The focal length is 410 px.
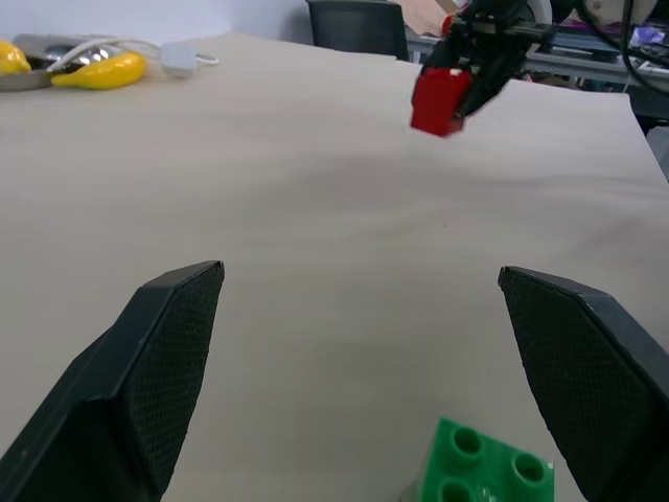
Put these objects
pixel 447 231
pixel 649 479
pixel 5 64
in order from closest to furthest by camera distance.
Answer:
1. pixel 649 479
2. pixel 447 231
3. pixel 5 64

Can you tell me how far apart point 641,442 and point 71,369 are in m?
0.084

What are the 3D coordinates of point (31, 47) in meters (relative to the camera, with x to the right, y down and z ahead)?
(-0.383, -0.260, 0.514)

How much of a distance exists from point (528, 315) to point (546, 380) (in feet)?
0.047

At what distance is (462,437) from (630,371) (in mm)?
76

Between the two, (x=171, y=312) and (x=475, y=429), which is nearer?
(x=171, y=312)

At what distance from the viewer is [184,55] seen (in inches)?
22.08

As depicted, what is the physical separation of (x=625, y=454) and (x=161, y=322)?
7.5 cm

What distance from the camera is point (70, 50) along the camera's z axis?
0.513 meters

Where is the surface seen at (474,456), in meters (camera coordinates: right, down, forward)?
(0.040, 0.058, 0.116)

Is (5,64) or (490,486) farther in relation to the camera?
(5,64)

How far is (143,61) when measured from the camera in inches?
21.65

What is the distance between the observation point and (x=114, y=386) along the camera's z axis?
0.056 meters

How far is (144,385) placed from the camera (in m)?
0.061

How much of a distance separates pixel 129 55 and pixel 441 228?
0.480 meters

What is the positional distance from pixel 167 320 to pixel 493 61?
0.332 m

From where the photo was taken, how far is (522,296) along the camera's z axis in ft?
0.304

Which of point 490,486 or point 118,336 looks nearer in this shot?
point 118,336

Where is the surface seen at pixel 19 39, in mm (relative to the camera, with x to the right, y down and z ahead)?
(-420, -285, 542)

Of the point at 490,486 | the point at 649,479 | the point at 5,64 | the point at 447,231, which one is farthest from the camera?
the point at 5,64

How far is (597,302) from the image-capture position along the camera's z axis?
0.072m

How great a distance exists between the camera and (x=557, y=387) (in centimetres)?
7.7

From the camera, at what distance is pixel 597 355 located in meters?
0.067
